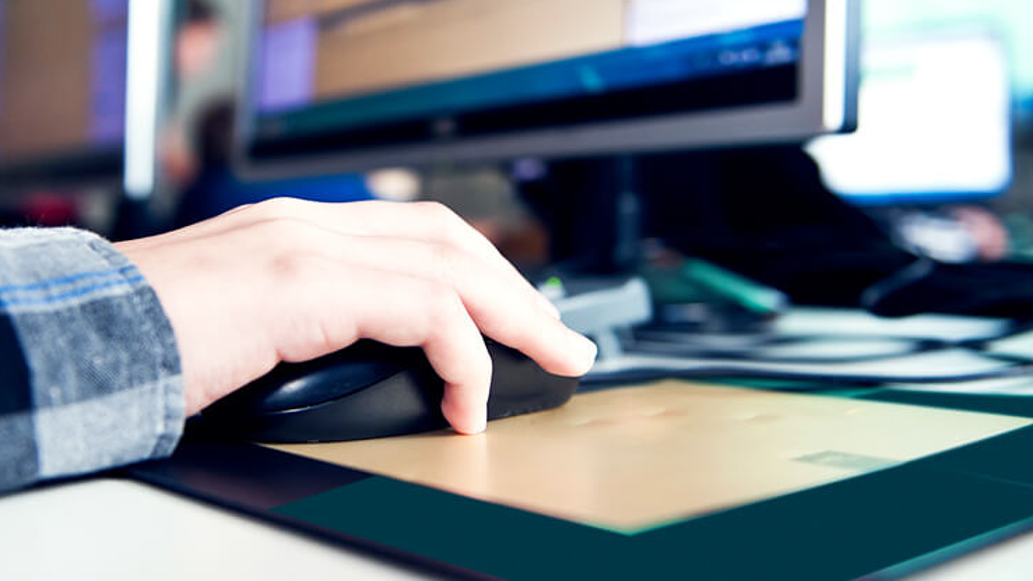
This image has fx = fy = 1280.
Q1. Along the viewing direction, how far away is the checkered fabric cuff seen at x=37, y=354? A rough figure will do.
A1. 34 centimeters.

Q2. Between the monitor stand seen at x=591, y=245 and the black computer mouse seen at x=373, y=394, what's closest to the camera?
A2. The black computer mouse.

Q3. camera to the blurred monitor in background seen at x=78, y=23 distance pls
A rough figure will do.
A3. 105 centimeters.

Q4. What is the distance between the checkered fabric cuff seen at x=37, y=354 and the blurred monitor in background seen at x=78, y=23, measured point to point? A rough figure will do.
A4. 74 centimeters.

